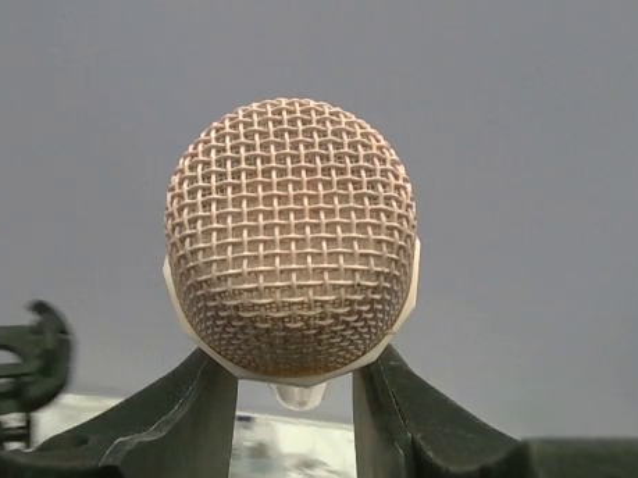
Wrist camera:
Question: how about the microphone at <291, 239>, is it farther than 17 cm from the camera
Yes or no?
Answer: no

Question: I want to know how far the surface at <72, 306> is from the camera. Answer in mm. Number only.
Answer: 692

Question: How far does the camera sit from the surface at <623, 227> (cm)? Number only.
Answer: 71.1

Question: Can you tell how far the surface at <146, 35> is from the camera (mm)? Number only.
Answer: 550

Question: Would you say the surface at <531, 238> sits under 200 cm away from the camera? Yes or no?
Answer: yes

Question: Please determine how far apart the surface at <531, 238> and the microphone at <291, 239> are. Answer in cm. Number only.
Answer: 66.7

